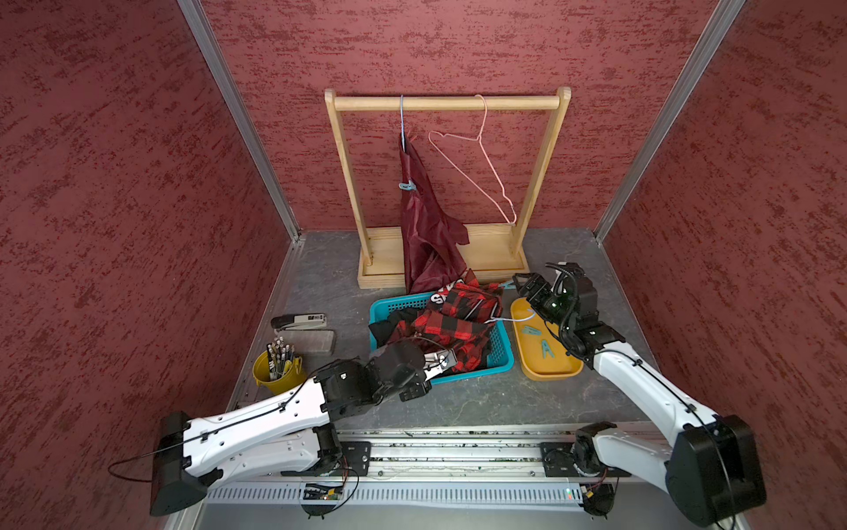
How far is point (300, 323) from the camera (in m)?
0.957
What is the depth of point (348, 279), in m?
1.092
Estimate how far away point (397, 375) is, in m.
0.531
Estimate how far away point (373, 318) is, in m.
0.886
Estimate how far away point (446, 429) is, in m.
0.819
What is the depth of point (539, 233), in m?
1.231
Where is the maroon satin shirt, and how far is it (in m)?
(432, 259), 0.957 m
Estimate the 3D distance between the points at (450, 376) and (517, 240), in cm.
51.9
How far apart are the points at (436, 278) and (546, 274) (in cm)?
42.8
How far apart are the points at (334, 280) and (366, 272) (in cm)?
11.2
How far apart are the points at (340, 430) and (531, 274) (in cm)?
61.6
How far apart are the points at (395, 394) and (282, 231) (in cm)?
87.6
